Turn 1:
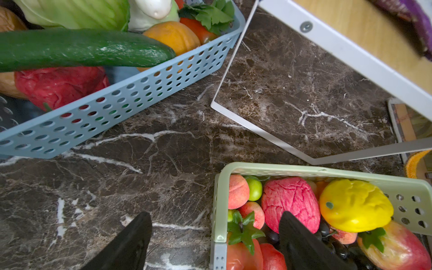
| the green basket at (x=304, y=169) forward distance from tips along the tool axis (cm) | 6.8 |
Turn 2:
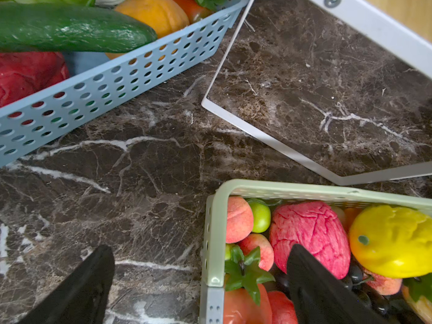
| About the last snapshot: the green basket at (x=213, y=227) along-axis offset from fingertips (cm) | 3.8 |
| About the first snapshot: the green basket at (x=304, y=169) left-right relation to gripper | right |
